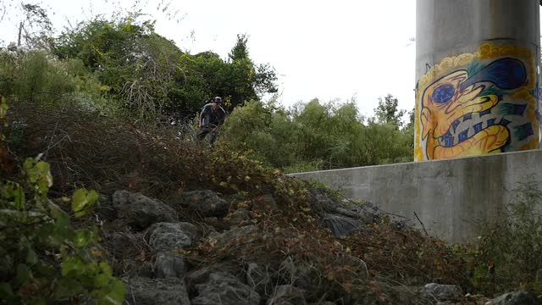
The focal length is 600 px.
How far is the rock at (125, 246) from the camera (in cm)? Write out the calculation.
Edges: (105, 244), (142, 244)
Real size ≈ 25.9 cm
Size in pixels = 142 - 105 = 37 px
Distance = focal length · real size / size in pixels = 600 · 25.9 / 37 = 420.0 cm
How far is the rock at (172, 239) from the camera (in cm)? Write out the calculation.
Edges: (148, 243), (191, 238)
Real size ≈ 31.2 cm
Size in pixels = √((191 - 148)² + (243 - 238)²) = 43 px
Distance = focal length · real size / size in pixels = 600 · 31.2 / 43 = 435.3 cm
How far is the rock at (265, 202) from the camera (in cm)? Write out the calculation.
Edges: (252, 203), (275, 202)
Real size ≈ 21.5 cm
Size in pixels = √((275 - 252)² + (203 - 202)²) = 23 px
Distance = focal length · real size / size in pixels = 600 · 21.5 / 23 = 560.9 cm
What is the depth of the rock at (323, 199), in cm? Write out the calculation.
Edges: (312, 188), (336, 211)
Real size ≈ 38.3 cm
Size in pixels = √((336 - 312)² + (211 - 188)²) = 33 px
Distance = focal length · real size / size in pixels = 600 · 38.3 / 33 = 696.4 cm
